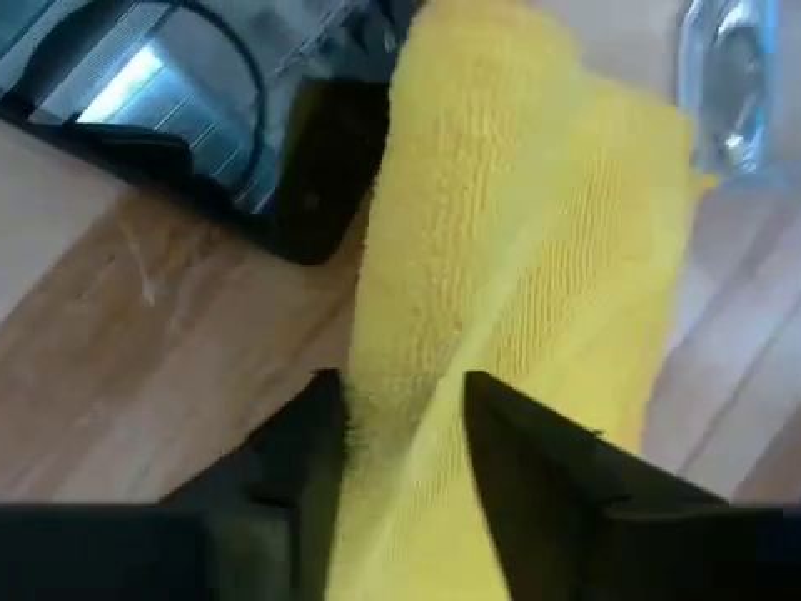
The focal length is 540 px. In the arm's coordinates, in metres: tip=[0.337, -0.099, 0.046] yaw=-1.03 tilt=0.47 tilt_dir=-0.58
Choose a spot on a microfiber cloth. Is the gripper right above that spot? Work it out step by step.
Microfiber cloth: pixel (564, 266)
Spot straight below the gripper: (409, 399)
Gap right in the image: about 0.063 m
Gap up in the image: about 0.023 m
Image right, in the arm's axes = (cos(yaw), sin(yaw)) = (cos(-1.03), sin(-1.03)) = (0.515, -0.857)
Image up, in the arm's axes = (-sin(yaw), cos(yaw)) = (0.857, 0.515)
Move = gap right * image right + gap up * image up = 0.063 * (0.515, -0.857) + 0.023 * (0.857, 0.515) = (0.052, -0.042) m
New position = tip + move = (0.337, -0.099) + (0.052, -0.042) = (0.389, -0.141) m
Length of the move = sqrt(0.052^2 + (-0.042)^2) = 0.067 m
Lined up (within 0.02 m)? 0.067 >= 0.02, so no
